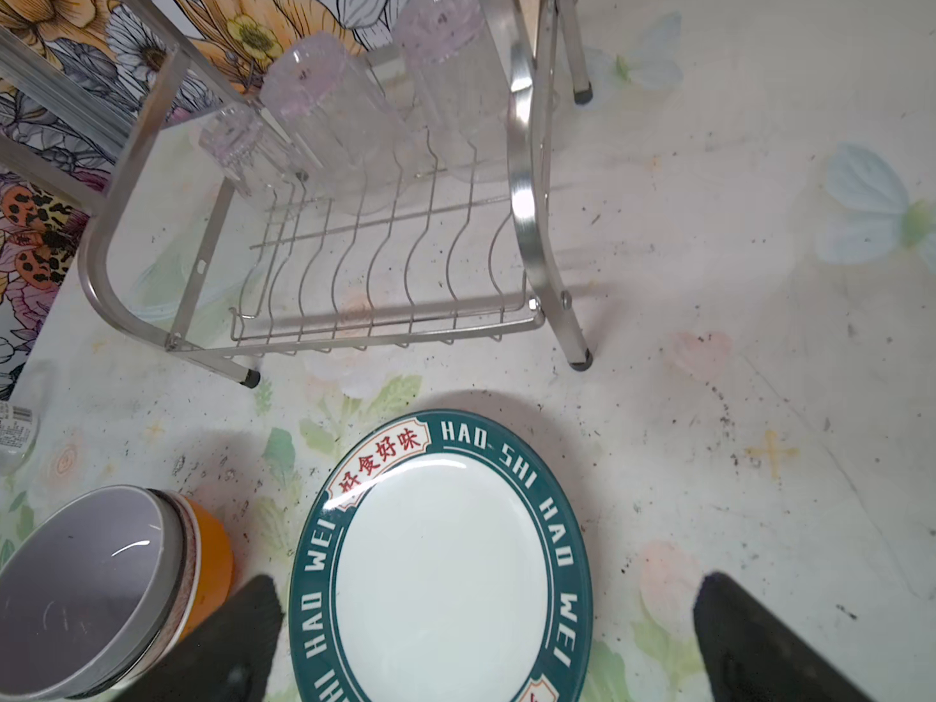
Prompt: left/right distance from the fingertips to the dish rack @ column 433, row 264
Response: 43 millimeters to the left.

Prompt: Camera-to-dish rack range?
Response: 376 millimeters.

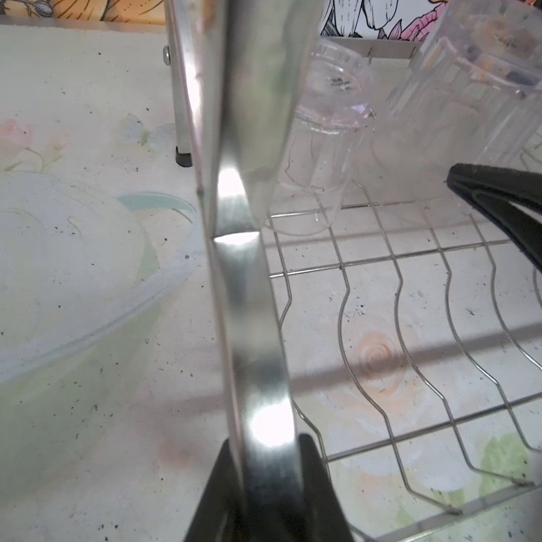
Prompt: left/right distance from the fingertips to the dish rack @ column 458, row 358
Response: 132 millimeters to the right.

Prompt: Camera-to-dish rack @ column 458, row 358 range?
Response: 237 millimeters.

